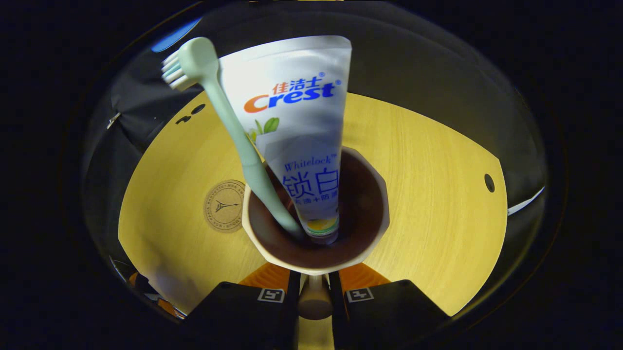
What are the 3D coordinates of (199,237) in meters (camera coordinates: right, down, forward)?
(-0.185, 0.109, 0.191)

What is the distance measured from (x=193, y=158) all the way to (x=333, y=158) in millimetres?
341

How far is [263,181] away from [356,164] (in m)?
0.054

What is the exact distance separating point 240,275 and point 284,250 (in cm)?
16.2

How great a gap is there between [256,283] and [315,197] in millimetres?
75

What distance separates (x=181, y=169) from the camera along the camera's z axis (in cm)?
25.7

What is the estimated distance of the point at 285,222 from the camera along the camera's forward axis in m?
0.093

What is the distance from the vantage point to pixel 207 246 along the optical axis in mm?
186

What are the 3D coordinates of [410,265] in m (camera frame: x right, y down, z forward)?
(0.142, 0.143, 0.162)

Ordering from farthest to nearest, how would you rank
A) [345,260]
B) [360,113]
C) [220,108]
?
[360,113] → [345,260] → [220,108]

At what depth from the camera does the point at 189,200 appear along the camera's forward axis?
22.3 centimetres

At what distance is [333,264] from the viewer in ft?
0.239

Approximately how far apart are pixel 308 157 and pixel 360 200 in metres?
0.059

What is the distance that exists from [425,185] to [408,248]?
0.403ft

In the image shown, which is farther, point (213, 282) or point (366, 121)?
point (366, 121)

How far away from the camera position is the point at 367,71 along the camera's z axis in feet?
0.758

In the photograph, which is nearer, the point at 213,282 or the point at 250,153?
the point at 250,153

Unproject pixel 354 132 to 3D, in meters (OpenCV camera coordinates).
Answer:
(0.080, -0.100, 0.277)

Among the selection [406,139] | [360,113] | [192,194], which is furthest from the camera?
[360,113]

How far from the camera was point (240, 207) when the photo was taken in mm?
216

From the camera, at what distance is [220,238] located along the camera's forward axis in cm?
19.3

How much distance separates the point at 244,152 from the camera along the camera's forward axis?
0.200ft

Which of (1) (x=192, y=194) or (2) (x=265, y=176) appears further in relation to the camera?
(1) (x=192, y=194)
